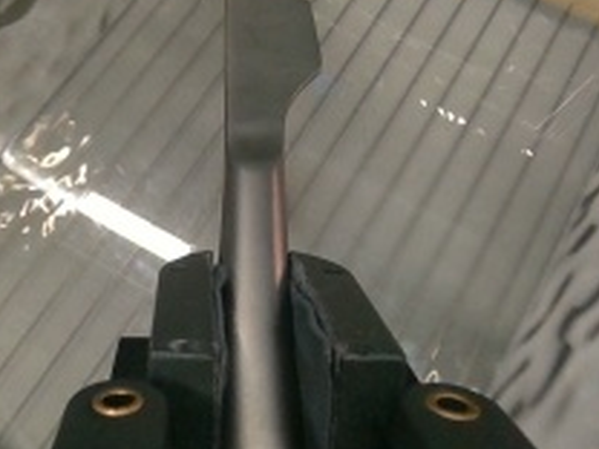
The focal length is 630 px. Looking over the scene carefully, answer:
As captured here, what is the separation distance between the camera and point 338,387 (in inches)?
2.98

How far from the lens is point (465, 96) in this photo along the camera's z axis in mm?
208

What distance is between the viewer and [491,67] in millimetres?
214

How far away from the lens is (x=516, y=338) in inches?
7.05

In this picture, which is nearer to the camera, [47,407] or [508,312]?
[47,407]

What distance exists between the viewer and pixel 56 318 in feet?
0.509

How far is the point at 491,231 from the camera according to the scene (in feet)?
0.627

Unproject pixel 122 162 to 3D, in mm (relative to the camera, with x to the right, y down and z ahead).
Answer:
(-51, -18, 175)

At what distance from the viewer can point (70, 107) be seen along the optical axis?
178mm

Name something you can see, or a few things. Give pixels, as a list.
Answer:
- silver metal knife [263,84]

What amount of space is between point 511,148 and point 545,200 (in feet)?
0.061

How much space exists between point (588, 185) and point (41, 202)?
159mm

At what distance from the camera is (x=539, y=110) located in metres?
0.210

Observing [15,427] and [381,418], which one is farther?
[15,427]

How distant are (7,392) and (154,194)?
0.217ft

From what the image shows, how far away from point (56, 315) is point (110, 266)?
19 mm

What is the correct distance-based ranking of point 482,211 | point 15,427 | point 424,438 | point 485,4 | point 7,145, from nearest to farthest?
point 424,438 → point 15,427 → point 7,145 → point 482,211 → point 485,4

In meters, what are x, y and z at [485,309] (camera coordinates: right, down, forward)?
(0.049, 0.024, 0.182)
